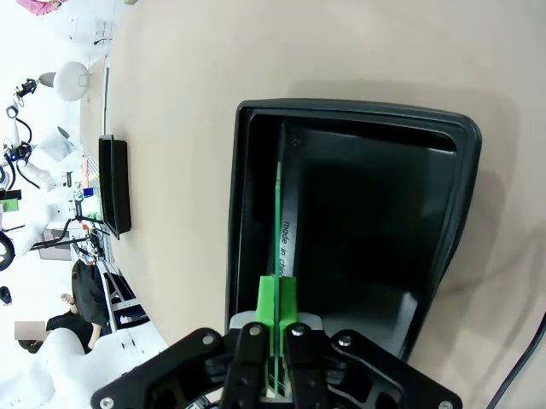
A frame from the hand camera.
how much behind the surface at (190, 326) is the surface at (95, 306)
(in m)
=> 1.23 m
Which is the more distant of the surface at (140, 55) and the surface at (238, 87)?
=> the surface at (140, 55)
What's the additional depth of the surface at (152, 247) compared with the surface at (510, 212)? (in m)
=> 0.34 m
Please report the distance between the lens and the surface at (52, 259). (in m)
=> 2.36 m
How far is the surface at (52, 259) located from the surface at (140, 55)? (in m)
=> 2.80 m
